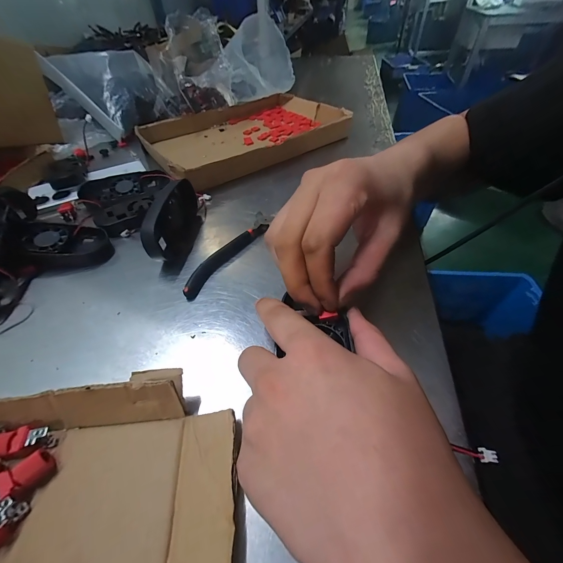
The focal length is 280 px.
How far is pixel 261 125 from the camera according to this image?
1.799 ft

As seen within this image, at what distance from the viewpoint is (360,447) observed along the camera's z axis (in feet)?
0.326

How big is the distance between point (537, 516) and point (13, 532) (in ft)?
1.646

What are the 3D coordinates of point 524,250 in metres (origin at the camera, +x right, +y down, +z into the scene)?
(0.956, -0.119, 1.128)

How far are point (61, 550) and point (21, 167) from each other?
1.555 ft

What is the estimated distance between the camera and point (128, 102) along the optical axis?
0.520 metres

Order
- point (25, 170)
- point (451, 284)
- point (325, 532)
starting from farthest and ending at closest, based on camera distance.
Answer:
point (451, 284)
point (25, 170)
point (325, 532)

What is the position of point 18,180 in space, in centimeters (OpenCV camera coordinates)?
(-37.7, -14.5, 38.7)

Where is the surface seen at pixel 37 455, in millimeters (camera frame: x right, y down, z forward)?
(-142, 101, 152)

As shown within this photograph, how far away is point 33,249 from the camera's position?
27.2cm

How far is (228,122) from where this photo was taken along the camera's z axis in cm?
56.8

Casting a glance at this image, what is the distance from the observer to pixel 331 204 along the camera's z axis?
0.167 m

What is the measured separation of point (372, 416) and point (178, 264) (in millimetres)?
238

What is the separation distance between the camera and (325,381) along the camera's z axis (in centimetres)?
11.7

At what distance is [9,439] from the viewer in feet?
0.519

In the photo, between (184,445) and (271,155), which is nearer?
(184,445)

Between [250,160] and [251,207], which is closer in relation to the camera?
[251,207]

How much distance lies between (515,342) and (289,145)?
422 millimetres

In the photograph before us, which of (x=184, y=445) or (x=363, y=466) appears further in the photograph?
(x=184, y=445)

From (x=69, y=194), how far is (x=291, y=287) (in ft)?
1.240

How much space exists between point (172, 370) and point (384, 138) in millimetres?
509

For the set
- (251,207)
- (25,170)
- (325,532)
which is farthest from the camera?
(25,170)

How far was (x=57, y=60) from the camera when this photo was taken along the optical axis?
0.518 meters
